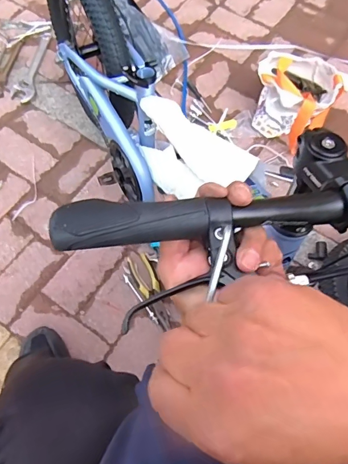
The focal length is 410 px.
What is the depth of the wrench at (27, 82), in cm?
122.2
